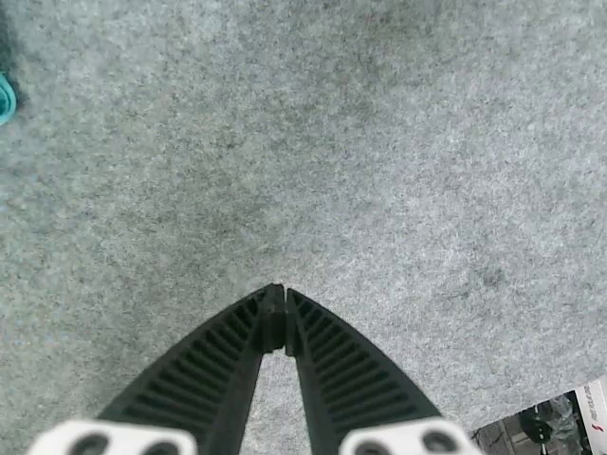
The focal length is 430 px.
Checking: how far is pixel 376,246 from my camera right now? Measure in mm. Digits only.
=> 252
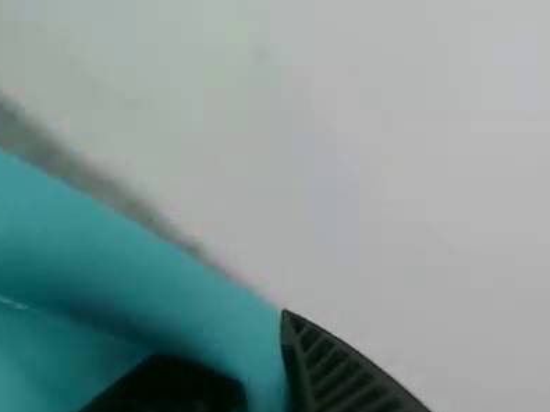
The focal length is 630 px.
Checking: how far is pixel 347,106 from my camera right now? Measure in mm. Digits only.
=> 303
